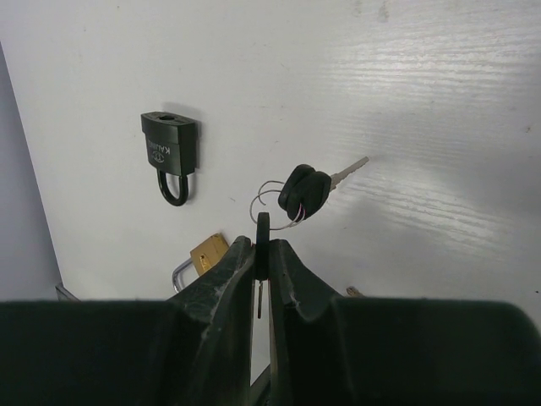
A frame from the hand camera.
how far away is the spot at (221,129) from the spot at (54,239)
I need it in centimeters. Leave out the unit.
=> 53.5
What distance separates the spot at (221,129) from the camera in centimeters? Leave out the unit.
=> 28.1
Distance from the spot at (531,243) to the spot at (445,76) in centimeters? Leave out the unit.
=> 9.6
